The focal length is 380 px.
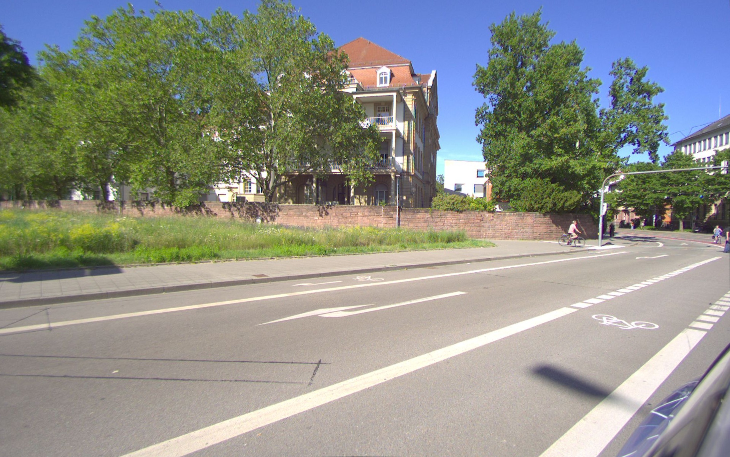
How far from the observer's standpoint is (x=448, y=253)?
16687 millimetres

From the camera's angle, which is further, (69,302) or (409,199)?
(409,199)

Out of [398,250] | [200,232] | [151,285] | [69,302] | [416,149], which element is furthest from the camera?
[416,149]

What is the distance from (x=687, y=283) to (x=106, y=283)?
1429cm

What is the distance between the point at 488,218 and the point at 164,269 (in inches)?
1019

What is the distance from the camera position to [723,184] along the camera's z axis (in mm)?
56932

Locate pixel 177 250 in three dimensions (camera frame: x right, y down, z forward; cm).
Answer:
(-541, 75, 1117)

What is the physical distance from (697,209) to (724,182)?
2629 cm

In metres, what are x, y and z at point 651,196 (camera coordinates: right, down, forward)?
(61.10, -5.56, 79.29)

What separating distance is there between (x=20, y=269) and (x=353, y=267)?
8.17 m

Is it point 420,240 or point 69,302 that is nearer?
point 69,302

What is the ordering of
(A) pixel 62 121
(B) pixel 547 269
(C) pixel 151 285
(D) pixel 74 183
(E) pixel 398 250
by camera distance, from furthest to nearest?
(D) pixel 74 183 → (A) pixel 62 121 → (E) pixel 398 250 → (B) pixel 547 269 → (C) pixel 151 285

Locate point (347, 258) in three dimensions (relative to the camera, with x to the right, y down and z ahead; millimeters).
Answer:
(-453, 1181, 13684)

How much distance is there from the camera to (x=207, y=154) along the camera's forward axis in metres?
27.9

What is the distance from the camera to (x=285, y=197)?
46.1 metres

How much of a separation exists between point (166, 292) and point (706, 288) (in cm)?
1263

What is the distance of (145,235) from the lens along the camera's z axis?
11.9m

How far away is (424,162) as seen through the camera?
5290 cm

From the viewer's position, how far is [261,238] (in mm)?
14758

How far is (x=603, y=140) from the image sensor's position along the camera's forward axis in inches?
1329

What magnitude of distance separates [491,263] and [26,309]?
44.2 feet

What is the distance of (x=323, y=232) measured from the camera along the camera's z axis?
60.9ft

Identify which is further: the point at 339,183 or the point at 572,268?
the point at 339,183
